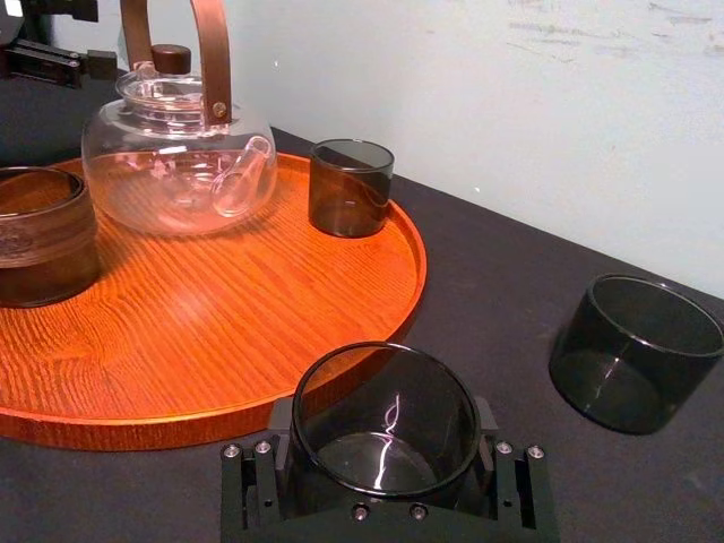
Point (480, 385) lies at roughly 10 inches from the camera.
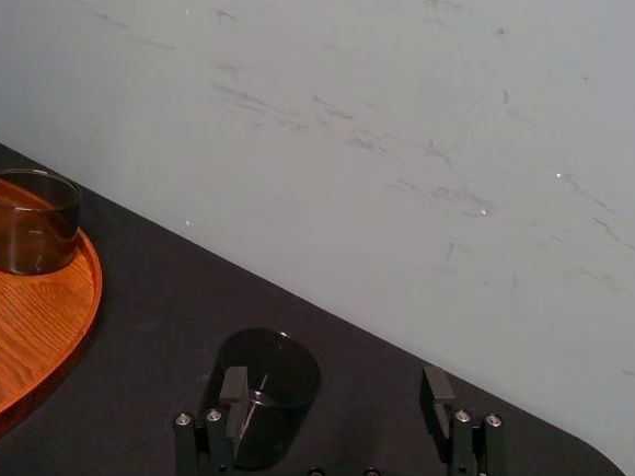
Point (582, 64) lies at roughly 13 inches from the camera.
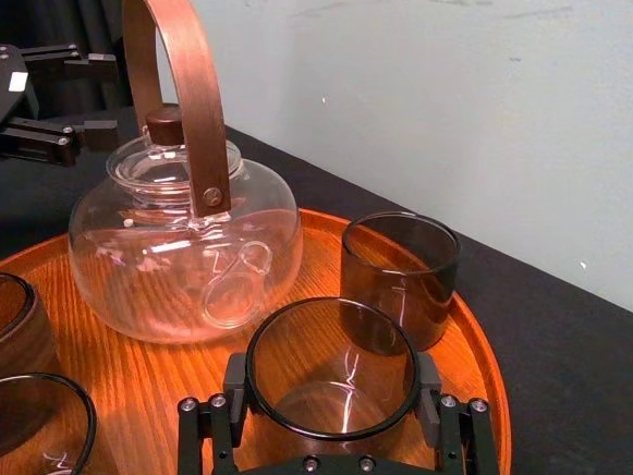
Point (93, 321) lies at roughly 11 inches from the camera.
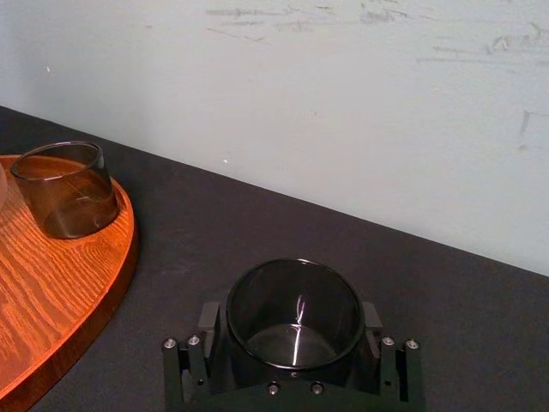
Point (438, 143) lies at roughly 11 inches from the camera.
